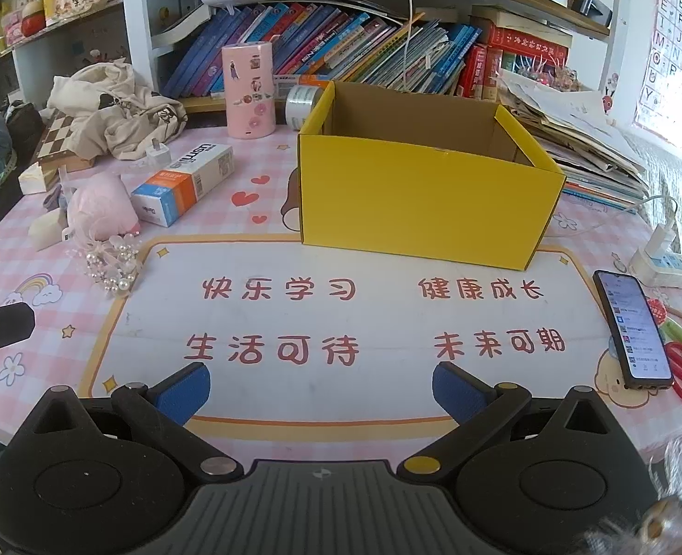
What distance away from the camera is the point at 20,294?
27.3 centimetres

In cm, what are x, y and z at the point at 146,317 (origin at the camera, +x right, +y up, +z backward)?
(-17.1, -3.5, -27.2)

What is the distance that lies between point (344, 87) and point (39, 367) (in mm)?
480

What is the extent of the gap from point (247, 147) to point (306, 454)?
47.1cm

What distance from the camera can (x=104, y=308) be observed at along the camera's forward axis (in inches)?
10.75

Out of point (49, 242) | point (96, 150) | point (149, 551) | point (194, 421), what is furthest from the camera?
point (96, 150)

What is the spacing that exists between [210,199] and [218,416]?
28.2 cm

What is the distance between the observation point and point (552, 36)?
1.698ft

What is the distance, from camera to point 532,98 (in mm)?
464

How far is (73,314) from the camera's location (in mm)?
264

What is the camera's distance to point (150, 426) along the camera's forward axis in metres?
0.062

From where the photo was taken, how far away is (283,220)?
379 millimetres

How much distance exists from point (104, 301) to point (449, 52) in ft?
2.398

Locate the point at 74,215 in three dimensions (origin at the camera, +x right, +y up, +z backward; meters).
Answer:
(-0.280, 0.068, -0.283)

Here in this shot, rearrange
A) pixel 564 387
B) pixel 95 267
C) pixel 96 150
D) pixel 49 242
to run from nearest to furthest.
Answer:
pixel 564 387, pixel 95 267, pixel 49 242, pixel 96 150

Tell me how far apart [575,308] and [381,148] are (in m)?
0.262

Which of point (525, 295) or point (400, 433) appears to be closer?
point (400, 433)

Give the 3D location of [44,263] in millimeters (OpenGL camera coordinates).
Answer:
(-363, 19, -311)

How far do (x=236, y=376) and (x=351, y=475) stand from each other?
0.208 metres

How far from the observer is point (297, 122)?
54.2 cm

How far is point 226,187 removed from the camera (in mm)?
426

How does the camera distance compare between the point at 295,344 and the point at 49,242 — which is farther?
the point at 49,242

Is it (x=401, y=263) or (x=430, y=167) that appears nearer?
(x=430, y=167)
